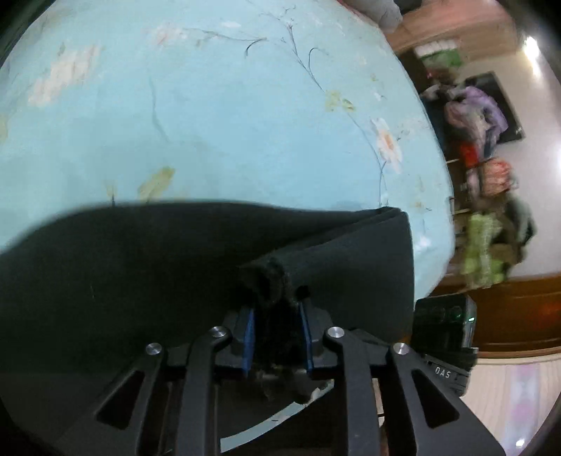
1. Checking: how far is pixel <300, 156> from my camera right now in inches? No need to be exact. Answer in JSON.
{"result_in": 7}
2. Depth to pixel <270, 364>, please. Give it in inches. No need to be exact. Answer in JSON.
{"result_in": 5}
3. Distance, pixel <173, 289> to pixel <442, 358> in inches? No need to be exact. Answer in JSON.
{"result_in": 10}
4. Which sits closer to the camera, pixel <147, 254> or pixel <442, 358>, in this frame? Answer in JSON.
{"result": "pixel <147, 254>"}
5. How much distance separates the camera from pixel <173, 289> in inches? No need to be exact. Answer in JSON.
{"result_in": 5}
6. What distance is pixel <203, 131> from the camera at in inches? No need to be exact. Answer in JSON.
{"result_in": 5}
7. Checking: how far is pixel <300, 156> from pixel <270, 364> in inches? No need to be exact. Answer in JSON.
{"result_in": 7}
